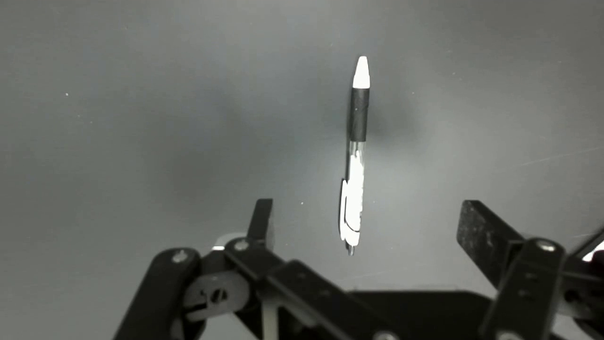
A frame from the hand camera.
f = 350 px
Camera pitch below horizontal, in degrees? 75°
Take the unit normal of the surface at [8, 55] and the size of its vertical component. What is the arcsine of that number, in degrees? 90°
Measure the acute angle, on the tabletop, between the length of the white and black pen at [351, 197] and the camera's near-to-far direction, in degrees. 1°
